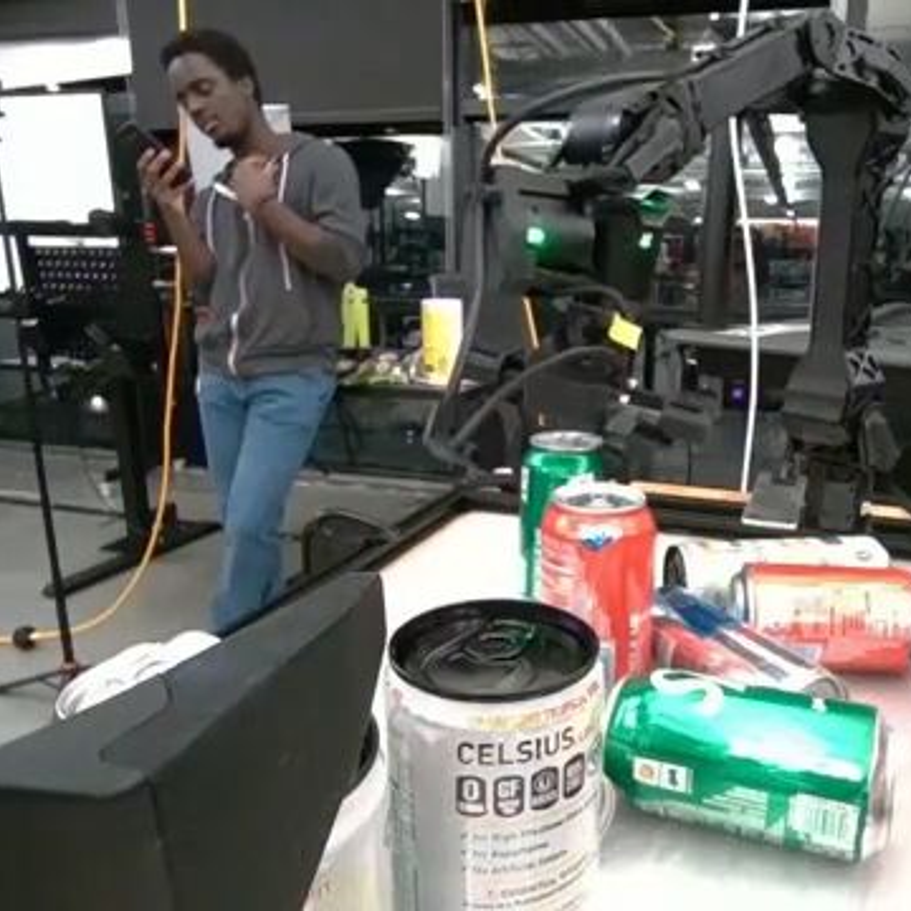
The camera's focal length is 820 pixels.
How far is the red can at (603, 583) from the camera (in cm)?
44.3
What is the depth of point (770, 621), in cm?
49.2
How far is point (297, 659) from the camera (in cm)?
8.0
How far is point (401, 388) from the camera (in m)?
2.024
